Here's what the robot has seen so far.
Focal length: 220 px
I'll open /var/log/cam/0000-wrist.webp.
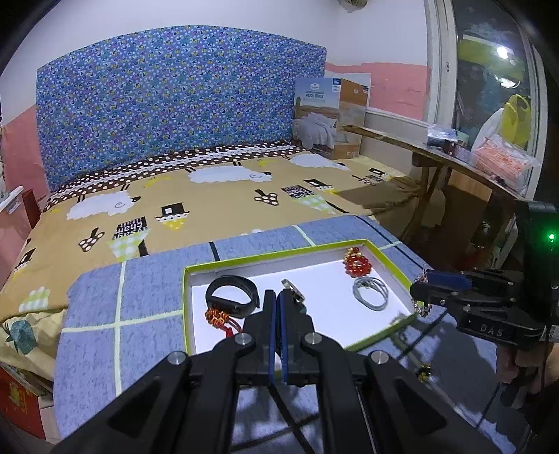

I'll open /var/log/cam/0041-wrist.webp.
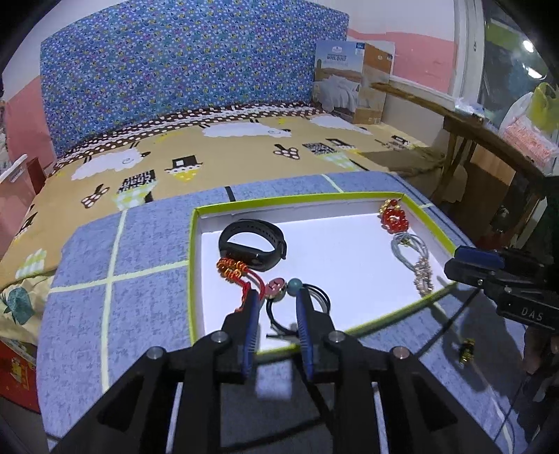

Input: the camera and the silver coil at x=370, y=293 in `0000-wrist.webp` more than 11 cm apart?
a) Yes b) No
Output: a)
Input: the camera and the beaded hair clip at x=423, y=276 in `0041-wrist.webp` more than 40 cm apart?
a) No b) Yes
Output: a)
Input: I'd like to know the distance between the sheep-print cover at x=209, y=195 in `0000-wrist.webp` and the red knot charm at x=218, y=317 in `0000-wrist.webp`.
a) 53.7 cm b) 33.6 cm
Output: a)
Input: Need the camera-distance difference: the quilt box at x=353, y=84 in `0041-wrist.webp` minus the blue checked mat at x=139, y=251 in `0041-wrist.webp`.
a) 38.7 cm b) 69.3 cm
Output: b)
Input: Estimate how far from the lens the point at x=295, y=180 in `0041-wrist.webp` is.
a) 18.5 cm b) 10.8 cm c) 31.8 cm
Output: c)
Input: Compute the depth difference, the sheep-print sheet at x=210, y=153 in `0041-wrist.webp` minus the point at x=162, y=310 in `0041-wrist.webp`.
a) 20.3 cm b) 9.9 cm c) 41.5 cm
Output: c)
